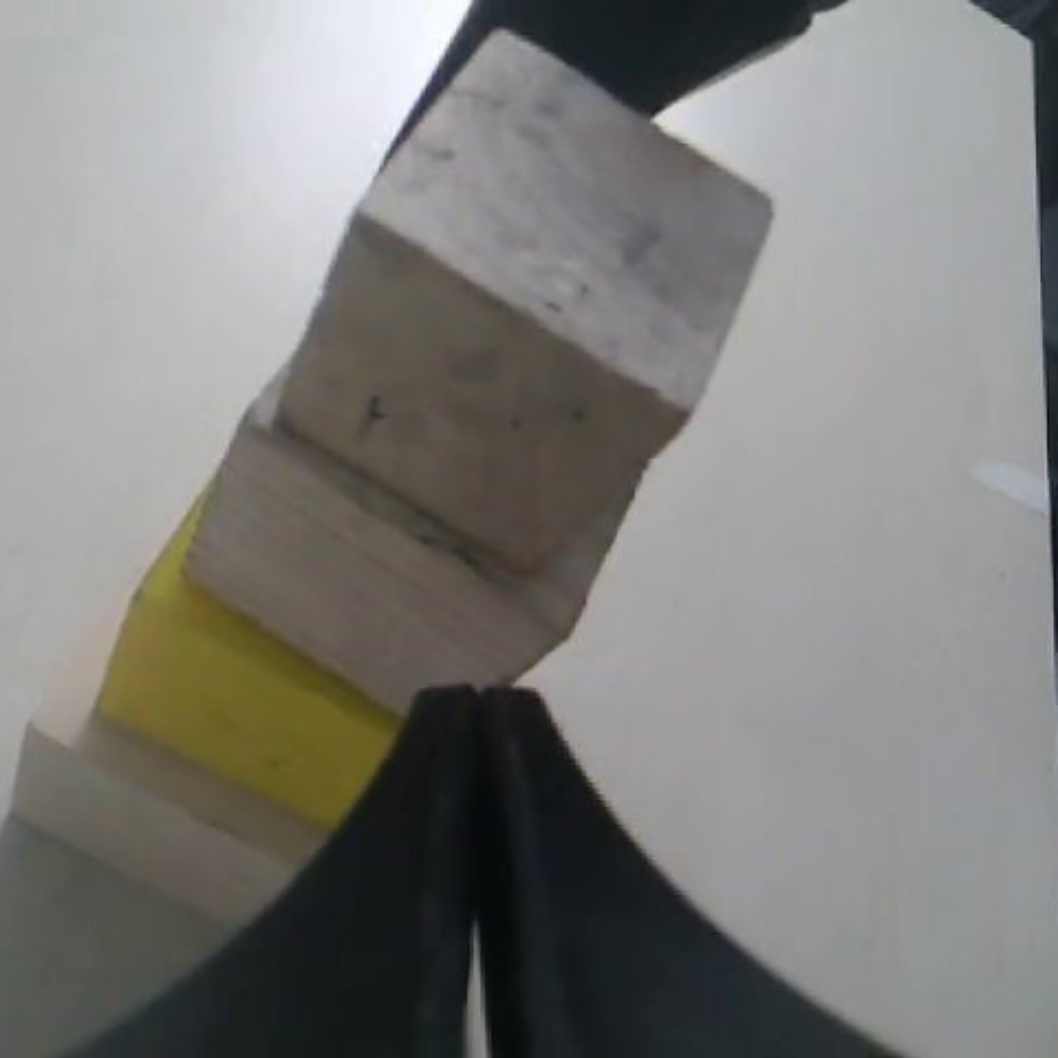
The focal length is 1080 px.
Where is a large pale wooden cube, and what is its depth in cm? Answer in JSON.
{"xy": [547, 263], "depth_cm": 10.8}
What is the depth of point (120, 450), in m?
0.33
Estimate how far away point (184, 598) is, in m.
0.17
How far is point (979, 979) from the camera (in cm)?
36.1
